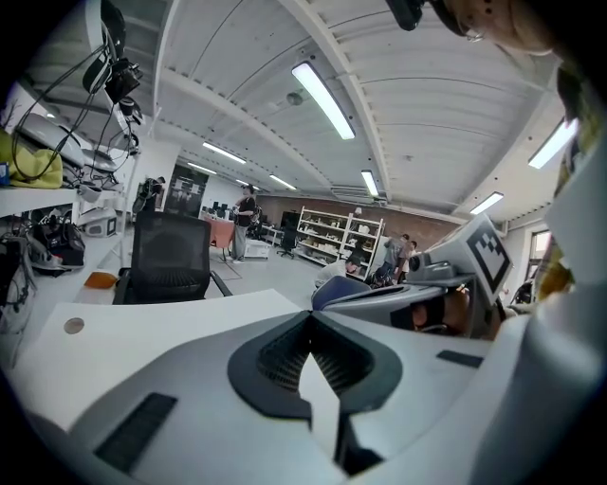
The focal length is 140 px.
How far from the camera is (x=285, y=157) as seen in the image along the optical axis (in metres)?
3.531

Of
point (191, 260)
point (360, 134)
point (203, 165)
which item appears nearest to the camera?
point (191, 260)

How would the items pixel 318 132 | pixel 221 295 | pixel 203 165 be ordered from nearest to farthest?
pixel 221 295
pixel 318 132
pixel 203 165

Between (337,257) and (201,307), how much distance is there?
4.445 metres

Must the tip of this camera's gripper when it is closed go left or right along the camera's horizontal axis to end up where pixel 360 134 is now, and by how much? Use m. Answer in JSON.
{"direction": "right", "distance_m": 0.927}

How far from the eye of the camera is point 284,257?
477.9 cm

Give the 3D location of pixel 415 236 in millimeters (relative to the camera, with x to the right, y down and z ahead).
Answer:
(3316, -142, 3654)

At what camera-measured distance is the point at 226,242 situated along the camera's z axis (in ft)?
9.251

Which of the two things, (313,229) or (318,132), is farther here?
(313,229)

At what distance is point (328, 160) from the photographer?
315.6 centimetres

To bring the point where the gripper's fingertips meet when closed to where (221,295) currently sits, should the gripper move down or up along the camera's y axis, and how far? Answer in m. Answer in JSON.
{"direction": "down", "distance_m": 0.666}

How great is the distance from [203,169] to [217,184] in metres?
0.801

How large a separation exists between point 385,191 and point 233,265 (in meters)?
4.211

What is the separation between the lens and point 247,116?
200.1 centimetres

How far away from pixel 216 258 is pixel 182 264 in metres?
2.439

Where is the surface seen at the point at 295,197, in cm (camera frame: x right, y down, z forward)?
(-38.0, -172.5, 548.6)

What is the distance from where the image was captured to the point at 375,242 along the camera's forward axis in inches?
154.45

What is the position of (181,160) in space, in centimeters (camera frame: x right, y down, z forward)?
(-445.7, -291.9, 378.8)

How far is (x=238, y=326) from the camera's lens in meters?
0.368

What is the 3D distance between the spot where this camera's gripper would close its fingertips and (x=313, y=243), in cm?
494.3

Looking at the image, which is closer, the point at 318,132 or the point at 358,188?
the point at 318,132

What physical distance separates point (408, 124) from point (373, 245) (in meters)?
3.191

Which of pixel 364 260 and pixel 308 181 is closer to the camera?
pixel 364 260

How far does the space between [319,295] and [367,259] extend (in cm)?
353.3

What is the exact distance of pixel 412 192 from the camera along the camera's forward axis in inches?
126.87

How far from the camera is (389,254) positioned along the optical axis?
342.3 centimetres

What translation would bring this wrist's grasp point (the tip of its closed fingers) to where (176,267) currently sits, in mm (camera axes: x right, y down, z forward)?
(-777, 107, 571)
